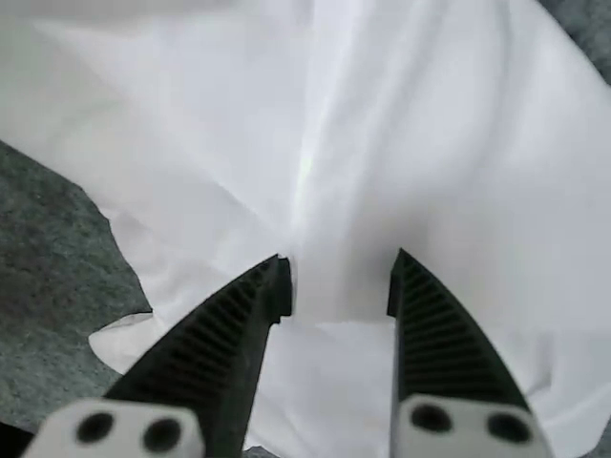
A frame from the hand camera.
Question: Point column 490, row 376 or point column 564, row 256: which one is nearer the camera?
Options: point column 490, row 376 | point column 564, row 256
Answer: point column 490, row 376

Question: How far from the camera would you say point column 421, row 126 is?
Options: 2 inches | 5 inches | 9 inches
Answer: 5 inches

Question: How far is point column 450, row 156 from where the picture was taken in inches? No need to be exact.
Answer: 5 inches

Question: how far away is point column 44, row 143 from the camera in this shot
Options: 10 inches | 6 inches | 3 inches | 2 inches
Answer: 6 inches

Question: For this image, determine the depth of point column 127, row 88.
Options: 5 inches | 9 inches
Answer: 5 inches

